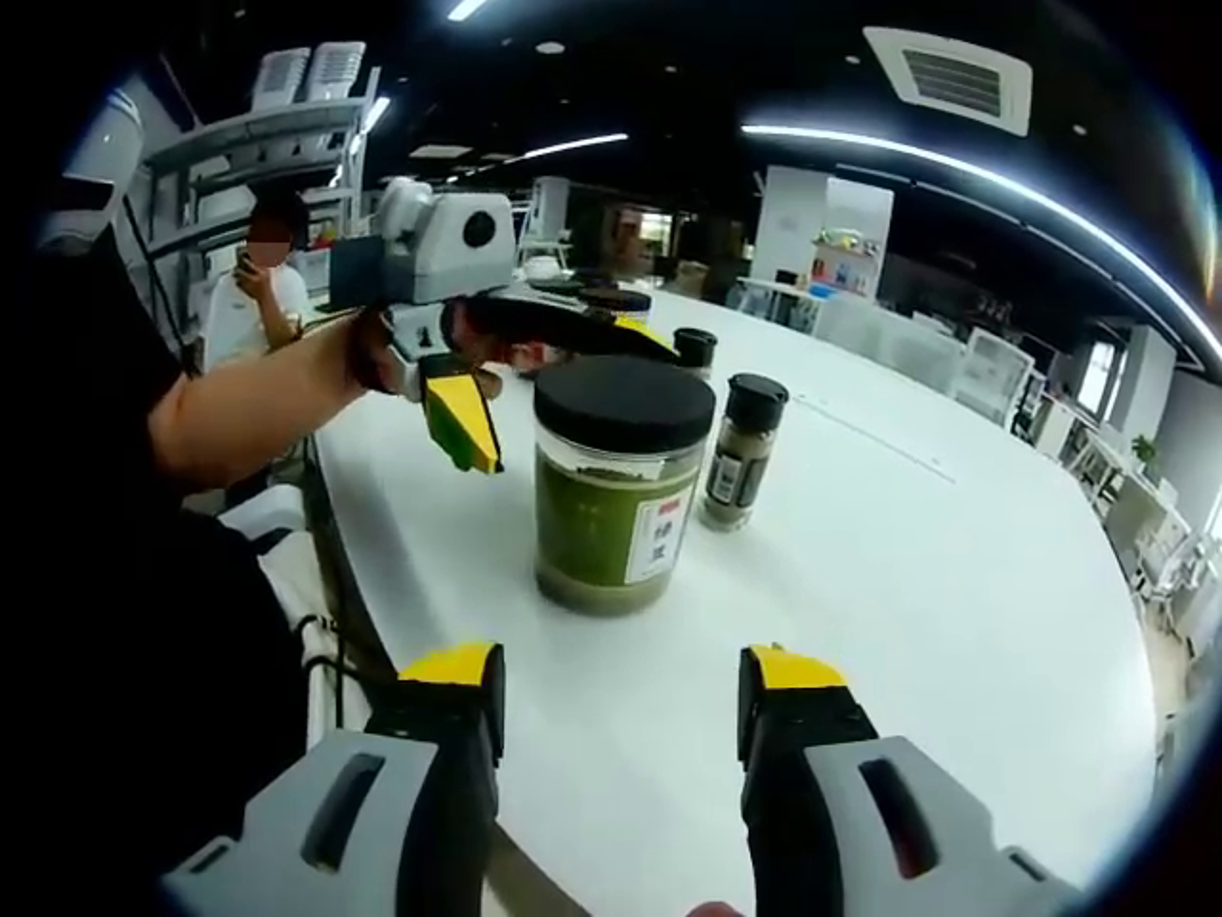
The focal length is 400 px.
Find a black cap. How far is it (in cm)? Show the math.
Pixel: (631, 405)
Edge pixels: (535, 405), (715, 405)
Apparent span = 715 − 535 = 180 px
True span ≈ 7.7 cm
Distance from the camera = focal length × true span / apparent span = 400 × 7.7 / 180 = 17.1 cm
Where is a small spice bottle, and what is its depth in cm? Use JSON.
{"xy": [757, 400], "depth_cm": 23.3}
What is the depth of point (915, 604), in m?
0.227
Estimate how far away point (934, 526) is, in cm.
31.3
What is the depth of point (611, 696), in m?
0.172
